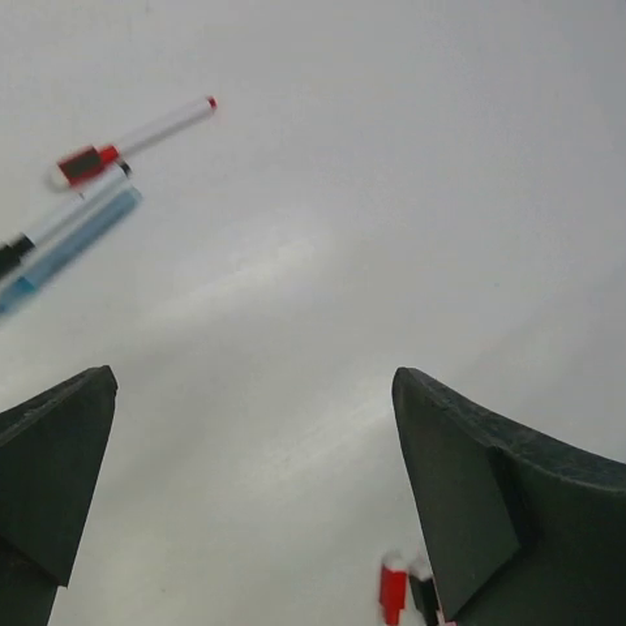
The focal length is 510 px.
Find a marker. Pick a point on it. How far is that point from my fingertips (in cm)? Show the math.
Where the fingertips would meet: at (253, 376), depth ≈ 14.9 cm
Marker: at (91, 159), depth ≈ 28.8 cm
Ahead = object depth − fingertip depth = 28.8 − 14.9 = 13.9 cm
Right of the fingertips ≈ -9.7 cm
Down from the fingertips ≈ -10.7 cm
Distance = √(ahead² + right² + down²) = √(13.9² + (-9.7)² + (-10.7)²) = 20.0 cm
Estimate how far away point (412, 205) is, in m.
0.371
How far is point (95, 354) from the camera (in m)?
0.287
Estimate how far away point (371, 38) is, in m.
0.375
